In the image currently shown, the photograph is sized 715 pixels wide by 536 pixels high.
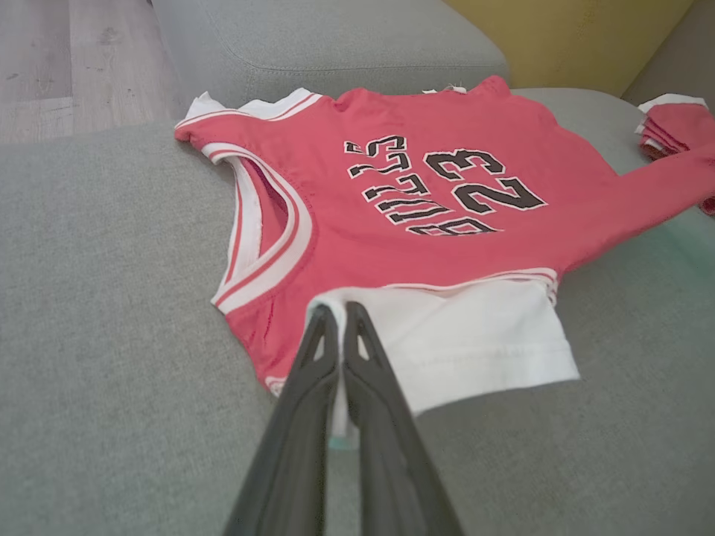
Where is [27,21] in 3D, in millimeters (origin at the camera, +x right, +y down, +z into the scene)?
(-1079, -815, 1108)

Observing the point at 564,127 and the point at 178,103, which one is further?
the point at 178,103

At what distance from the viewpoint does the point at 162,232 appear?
23.8 cm

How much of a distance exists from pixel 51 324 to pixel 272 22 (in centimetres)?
55.1

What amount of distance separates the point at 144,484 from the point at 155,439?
0.019 metres

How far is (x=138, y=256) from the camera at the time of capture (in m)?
0.223

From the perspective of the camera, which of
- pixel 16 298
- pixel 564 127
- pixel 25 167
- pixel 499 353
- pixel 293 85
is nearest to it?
pixel 499 353

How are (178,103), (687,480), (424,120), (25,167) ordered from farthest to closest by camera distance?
(178,103), (424,120), (25,167), (687,480)

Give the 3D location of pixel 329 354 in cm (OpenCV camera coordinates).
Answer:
(-0.6, 2.0, 8.1)

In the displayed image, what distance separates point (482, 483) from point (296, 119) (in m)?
0.333

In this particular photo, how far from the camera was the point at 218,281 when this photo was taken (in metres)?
0.223

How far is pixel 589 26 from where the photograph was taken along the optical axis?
2.182 feet

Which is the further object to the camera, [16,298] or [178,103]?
[178,103]

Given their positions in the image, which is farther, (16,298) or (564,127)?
(564,127)

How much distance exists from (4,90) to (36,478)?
47.25 inches

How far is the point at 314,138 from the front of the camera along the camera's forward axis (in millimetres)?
332

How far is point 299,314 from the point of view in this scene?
0.208 meters

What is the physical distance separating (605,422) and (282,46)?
580mm

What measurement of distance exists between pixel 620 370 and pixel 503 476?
12.5 cm

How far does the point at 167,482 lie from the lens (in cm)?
15.5

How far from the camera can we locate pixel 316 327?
3.59 inches

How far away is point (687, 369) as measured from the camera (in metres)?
0.269

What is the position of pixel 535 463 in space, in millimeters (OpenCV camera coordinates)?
(99, 109, 201)
